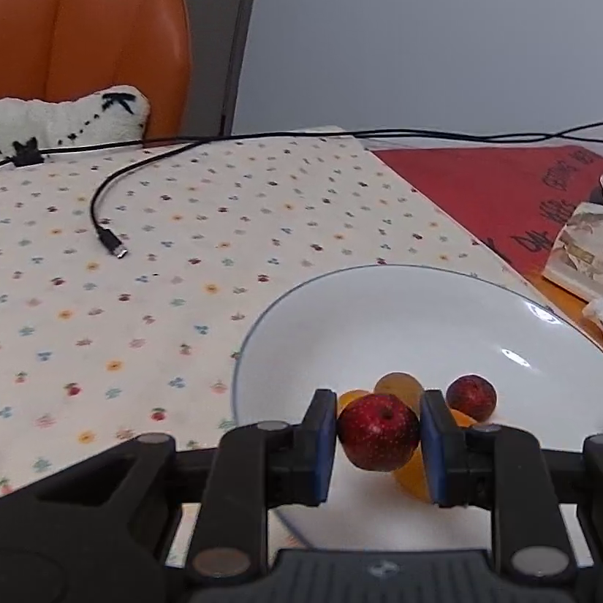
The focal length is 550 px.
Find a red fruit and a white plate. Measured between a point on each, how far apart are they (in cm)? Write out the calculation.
Red fruit: at (376, 427), depth ~ 14.0 cm
White plate: at (356, 325), depth ~ 28.5 cm
Difference in the image plane ~ 1.8 cm
Depth difference = 28.5 - 14.0 = 14.5 cm
Total distance = sqrt(difference in the image plane**2 + depth difference**2) = sqrt(1.8**2 + 14.5**2) = 14.6 cm
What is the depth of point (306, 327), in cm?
26.4
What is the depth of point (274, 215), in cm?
39.9
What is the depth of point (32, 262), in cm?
28.7
